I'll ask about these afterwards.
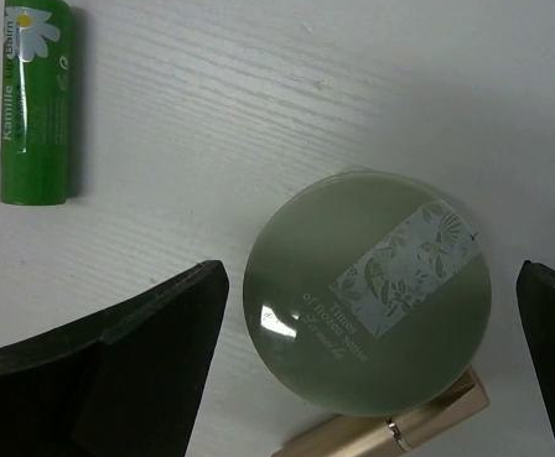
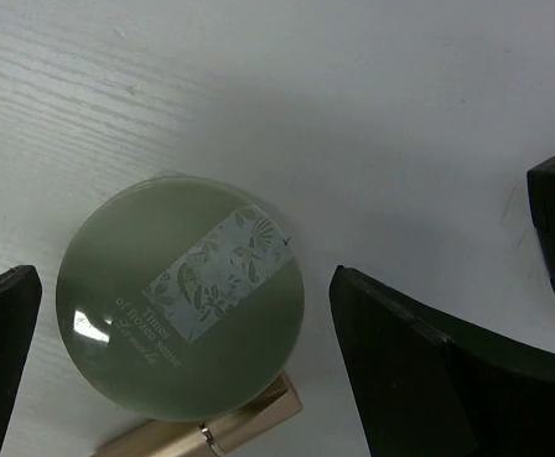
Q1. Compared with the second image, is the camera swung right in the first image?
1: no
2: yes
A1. 1

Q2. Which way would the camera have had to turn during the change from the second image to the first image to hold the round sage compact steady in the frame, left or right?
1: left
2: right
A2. 2

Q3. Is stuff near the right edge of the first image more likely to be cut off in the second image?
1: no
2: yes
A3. 1

